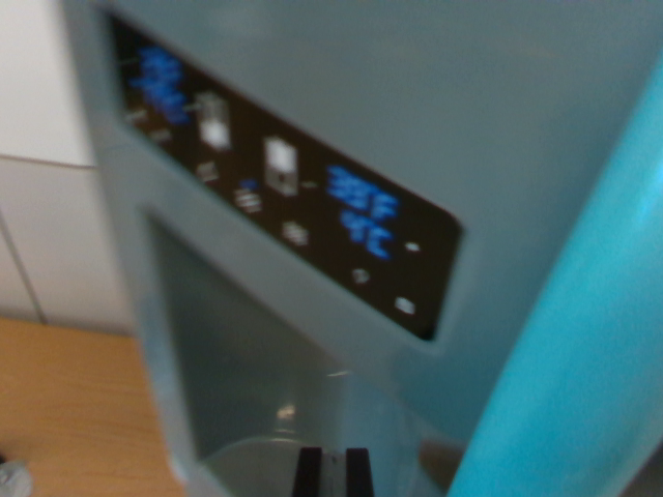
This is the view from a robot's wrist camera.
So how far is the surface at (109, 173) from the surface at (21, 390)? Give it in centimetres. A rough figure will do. 43 centimetres
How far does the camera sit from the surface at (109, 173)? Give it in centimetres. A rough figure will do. 18 centimetres
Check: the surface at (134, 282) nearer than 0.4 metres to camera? yes
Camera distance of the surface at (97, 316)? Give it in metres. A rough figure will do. 0.59 metres
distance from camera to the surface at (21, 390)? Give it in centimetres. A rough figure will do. 54 centimetres
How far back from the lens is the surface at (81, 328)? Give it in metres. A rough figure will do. 0.60 metres
